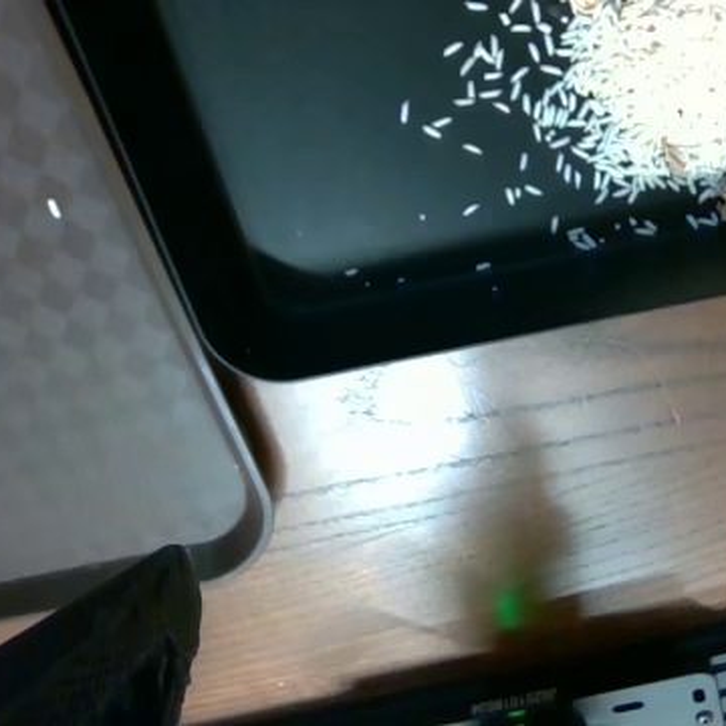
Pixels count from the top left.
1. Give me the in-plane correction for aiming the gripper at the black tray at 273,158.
left by 6.4 centimetres and up by 4.1 centimetres
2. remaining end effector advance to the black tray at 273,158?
16.3 centimetres
